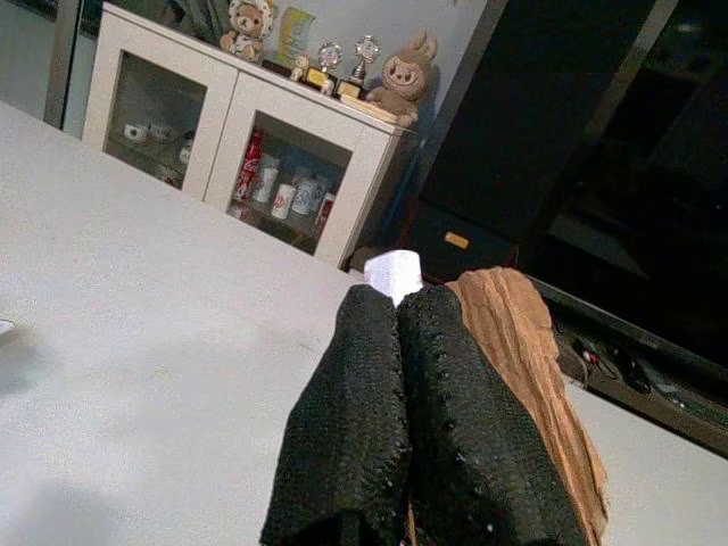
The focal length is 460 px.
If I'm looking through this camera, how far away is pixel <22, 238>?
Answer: About 39.0 centimetres.
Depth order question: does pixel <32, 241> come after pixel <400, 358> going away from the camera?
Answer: Yes.
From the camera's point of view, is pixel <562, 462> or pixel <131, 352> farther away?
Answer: Pixel <131, 352>.
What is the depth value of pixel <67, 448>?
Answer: About 23.5 centimetres.
